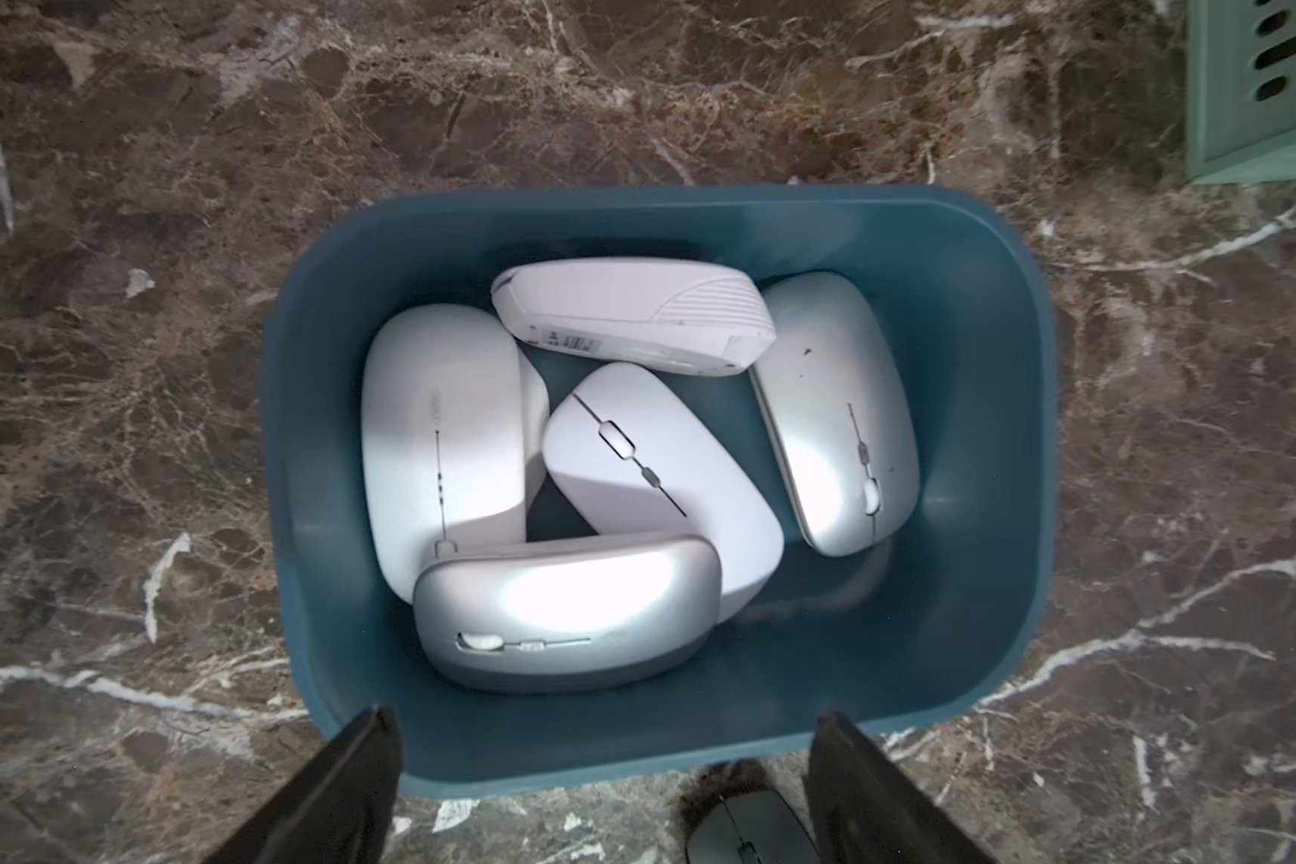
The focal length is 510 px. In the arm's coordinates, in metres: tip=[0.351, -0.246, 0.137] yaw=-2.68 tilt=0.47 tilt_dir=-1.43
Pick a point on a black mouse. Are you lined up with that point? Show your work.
Black mouse: pixel (753, 856)
Going straight down, the gripper lands at: (563, 605)
Gap right in the picture ~ 0.083 m
Gap up in the picture ~ -0.114 m
Picture right, in the arm's axes = (cos(yaw), sin(yaw)) = (cos(-2.68), sin(-2.68)) = (-0.895, -0.445)
Picture up, in the arm's axes = (-sin(yaw), cos(yaw)) = (0.445, -0.895)
Move = gap right * picture right + gap up * picture up = 0.083 * (-0.895, -0.445) + (-0.114) * (0.445, -0.895) = (-0.125, 0.065) m
Goal = tip + move = (0.351, -0.246) + (-0.125, 0.065) = (0.226, -0.181) m
Length of the move = sqrt((-0.125)**2 + 0.065**2) = 0.141 m
Lined up (within 0.02 m)? 0.141 >= 0.02, so no
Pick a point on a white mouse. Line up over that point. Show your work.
White mouse: pixel (638, 462)
Going straight down, the gripper lands at: (563, 605)
Gap right in the picture ~ 0.030 m
Gap up in the picture ~ 0.043 m
Picture right, in the arm's axes = (cos(yaw), sin(yaw)) = (cos(-2.68), sin(-2.68)) = (-0.895, -0.445)
Picture up, in the arm's axes = (-sin(yaw), cos(yaw)) = (0.445, -0.895)
Move = gap right * picture right + gap up * picture up = 0.030 * (-0.895, -0.445) + 0.043 * (0.445, -0.895) = (-0.008, -0.052) m
Goal = tip + move = (0.351, -0.246) + (-0.008, -0.052) = (0.343, -0.298) m
Length of the move = sqrt((-0.008)**2 + (-0.052)**2) = 0.053 m
Lined up before moving (within 0.02 m)? 0.053 >= 0.02, so no
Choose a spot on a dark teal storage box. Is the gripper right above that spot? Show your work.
Dark teal storage box: pixel (898, 659)
Going straight down, the gripper lands at: (563, 605)
Gap right in the picture ~ 0.128 m
Gap up in the picture ~ -0.027 m
Picture right, in the arm's axes = (cos(yaw), sin(yaw)) = (cos(-2.68), sin(-2.68)) = (-0.895, -0.445)
Picture up, in the arm's axes = (-sin(yaw), cos(yaw)) = (0.445, -0.895)
Move = gap right * picture right + gap up * picture up = 0.128 * (-0.895, -0.445) + (-0.027) * (0.445, -0.895) = (-0.127, -0.033) m
Goal = tip + move = (0.351, -0.246) + (-0.127, -0.033) = (0.224, -0.279) m
Length of the move = sqrt((-0.127)**2 + (-0.033)**2) = 0.131 m
Lined up (within 0.02 m)? 0.131 >= 0.02, so no
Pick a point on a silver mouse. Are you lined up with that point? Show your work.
Silver mouse: pixel (828, 380)
Going straight down, the gripper lands at: (563, 605)
Gap right in the picture ~ 0.106 m
Gap up in the picture ~ 0.072 m
Picture right, in the arm's axes = (cos(yaw), sin(yaw)) = (cos(-2.68), sin(-2.68)) = (-0.895, -0.445)
Picture up, in the arm's axes = (-sin(yaw), cos(yaw)) = (0.445, -0.895)
Move = gap right * picture right + gap up * picture up = 0.106 * (-0.895, -0.445) + 0.072 * (0.445, -0.895) = (-0.063, -0.112) m
Goal = tip + move = (0.351, -0.246) + (-0.063, -0.112) = (0.288, -0.358) m
Length of the move = sqrt((-0.063)**2 + (-0.112)**2) = 0.129 m
Lined up (within 0.02 m)? 0.129 >= 0.02, so no
